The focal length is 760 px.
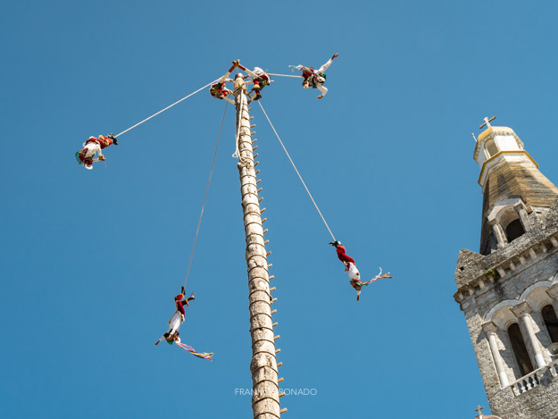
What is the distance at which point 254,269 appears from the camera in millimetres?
14285

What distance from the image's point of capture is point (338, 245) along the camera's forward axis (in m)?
16.0

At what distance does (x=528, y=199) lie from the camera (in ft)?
116

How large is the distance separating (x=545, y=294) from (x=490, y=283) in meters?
2.47

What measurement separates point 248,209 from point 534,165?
28.5m

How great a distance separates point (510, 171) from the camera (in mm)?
38802

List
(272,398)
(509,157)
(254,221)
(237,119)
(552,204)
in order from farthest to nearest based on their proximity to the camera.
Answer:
(509,157) > (552,204) > (237,119) > (254,221) > (272,398)

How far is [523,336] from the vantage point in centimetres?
3011

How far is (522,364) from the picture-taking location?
3012 centimetres

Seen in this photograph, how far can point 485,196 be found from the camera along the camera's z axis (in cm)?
3951

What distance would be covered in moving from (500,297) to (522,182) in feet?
26.3

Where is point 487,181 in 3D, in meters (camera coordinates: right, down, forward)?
(10.95, -1.45, 40.05)

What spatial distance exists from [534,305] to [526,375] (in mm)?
3563

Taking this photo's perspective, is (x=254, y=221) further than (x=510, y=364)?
No

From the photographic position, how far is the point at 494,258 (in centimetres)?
3307

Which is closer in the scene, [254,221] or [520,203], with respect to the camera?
[254,221]

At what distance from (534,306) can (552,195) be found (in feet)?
25.2

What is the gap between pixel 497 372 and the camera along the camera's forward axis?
2937 centimetres

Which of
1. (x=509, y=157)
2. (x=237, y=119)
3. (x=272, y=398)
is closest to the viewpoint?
(x=272, y=398)

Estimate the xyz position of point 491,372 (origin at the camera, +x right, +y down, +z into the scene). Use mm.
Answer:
(8212, 6280, 29508)

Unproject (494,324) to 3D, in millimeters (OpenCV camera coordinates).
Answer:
(8739, 4678, 31013)

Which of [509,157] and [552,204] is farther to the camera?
[509,157]

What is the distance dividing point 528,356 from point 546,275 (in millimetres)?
3339
